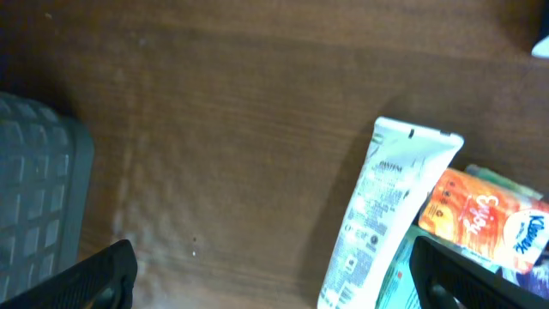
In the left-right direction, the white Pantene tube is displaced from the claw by 0.115 meters right.
